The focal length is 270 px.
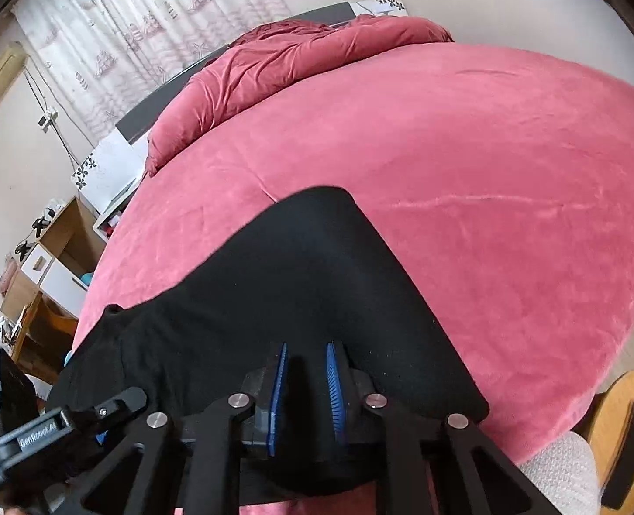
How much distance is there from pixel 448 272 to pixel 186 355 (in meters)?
0.198

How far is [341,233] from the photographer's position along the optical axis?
166mm

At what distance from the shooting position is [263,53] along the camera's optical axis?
1.037 metres

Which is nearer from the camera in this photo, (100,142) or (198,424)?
(198,424)

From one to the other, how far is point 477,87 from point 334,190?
0.438 m

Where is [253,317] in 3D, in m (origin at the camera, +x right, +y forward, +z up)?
(-0.040, 0.165, -0.037)

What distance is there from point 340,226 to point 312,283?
4.1 centimetres

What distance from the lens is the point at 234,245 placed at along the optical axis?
0.205 m

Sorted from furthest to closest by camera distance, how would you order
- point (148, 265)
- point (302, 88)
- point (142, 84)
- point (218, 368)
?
1. point (142, 84)
2. point (302, 88)
3. point (148, 265)
4. point (218, 368)

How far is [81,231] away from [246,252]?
8.168 feet

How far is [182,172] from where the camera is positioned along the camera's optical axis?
68.8 cm

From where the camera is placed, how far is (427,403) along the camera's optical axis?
9.4 cm

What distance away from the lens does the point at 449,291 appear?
16.3 centimetres

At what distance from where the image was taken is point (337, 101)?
21.10 inches

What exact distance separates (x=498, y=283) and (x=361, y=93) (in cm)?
53.7

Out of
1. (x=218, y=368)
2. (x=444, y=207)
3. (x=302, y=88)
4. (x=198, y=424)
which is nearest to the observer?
(x=198, y=424)

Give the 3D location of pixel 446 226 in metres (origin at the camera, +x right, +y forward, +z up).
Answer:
(0.104, 0.200, 0.026)

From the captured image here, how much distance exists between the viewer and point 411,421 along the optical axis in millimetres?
66

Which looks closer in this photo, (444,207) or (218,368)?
(218,368)

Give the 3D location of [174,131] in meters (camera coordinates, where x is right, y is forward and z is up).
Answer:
(-0.609, 0.963, 0.561)

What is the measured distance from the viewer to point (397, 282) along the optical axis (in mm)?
138

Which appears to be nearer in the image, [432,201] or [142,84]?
[432,201]

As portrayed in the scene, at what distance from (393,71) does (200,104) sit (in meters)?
0.805
